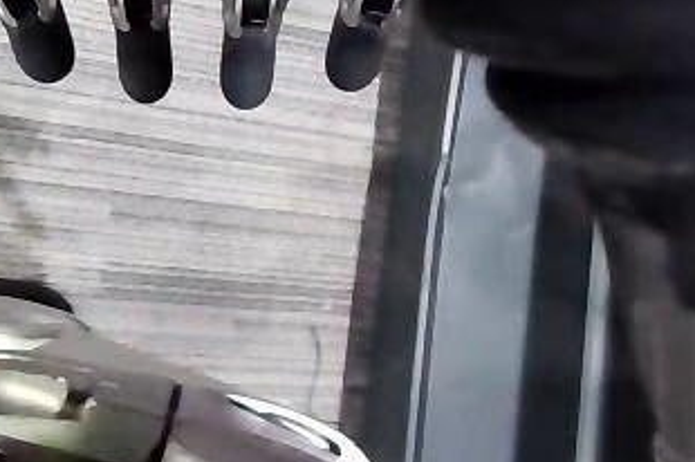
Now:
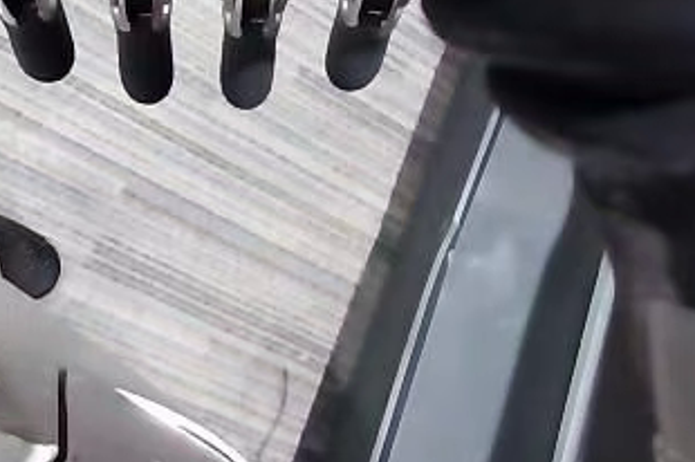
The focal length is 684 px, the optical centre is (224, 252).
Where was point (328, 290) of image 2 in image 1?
[335, 235]
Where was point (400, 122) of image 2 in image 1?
hidden
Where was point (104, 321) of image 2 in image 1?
[133, 341]
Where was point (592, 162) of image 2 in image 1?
on the gripper
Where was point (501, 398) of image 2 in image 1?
[523, 307]
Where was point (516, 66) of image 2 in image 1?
on the gripper
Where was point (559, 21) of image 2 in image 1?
on the gripper
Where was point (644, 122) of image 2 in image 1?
on the gripper
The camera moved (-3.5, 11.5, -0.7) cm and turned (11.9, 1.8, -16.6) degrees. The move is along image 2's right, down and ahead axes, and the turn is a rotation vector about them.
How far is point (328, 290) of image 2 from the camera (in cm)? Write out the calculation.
Match in image 1: (335, 235)
Lens distortion: small
Corrected for the turn = (335, 235) rotated by (-11.9, -1.8, 16.6) degrees = (295, 406)
Parallax in y = 406 - 290 = 116 px
Pixels from centre = 406 - 252 = 154 px
Depth = (focal length × move down - pixels from centre × move ahead) / parallax = (684 × 11.5 - 154 × (-0.7)) / 116 = (7866 - (-107.8)) / 116 = 7973.8 / 116 = 68.7 cm
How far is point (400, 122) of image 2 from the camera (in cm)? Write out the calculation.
Match in image 1: hidden, so can't triangulate
Depth ≈ 72.9 cm
